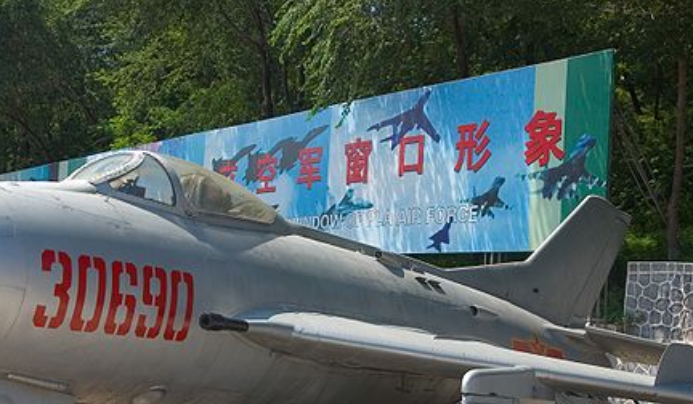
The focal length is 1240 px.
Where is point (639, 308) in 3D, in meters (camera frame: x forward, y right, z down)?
(17.64, 4.17, 1.52)

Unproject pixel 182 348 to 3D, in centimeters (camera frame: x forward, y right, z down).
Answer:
(929, -123, 110)

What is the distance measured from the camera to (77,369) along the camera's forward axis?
28.3 ft

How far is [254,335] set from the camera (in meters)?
9.66

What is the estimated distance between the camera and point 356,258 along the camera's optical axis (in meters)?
11.6

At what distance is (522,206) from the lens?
54.0 ft

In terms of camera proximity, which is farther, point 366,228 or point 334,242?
point 366,228

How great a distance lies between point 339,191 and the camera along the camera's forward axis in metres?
20.2

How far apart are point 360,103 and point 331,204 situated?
5.67 feet

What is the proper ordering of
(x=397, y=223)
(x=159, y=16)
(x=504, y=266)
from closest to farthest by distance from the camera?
(x=504, y=266) → (x=397, y=223) → (x=159, y=16)

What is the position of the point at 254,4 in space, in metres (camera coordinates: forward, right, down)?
(35.01, -2.58, -5.55)

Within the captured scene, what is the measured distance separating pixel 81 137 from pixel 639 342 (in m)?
43.8

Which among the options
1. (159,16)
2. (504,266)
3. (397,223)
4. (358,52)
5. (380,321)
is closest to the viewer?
(380,321)

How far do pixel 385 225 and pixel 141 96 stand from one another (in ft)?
78.4

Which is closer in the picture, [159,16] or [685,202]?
[685,202]

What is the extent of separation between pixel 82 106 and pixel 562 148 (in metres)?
38.8

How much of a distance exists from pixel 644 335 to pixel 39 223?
36.6ft

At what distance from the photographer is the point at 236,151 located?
23.7m

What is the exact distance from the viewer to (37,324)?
26.9 feet

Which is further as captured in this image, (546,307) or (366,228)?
(366,228)

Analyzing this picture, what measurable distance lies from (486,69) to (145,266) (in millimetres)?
16116

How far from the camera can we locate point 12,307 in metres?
8.00

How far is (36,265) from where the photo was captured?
8166mm
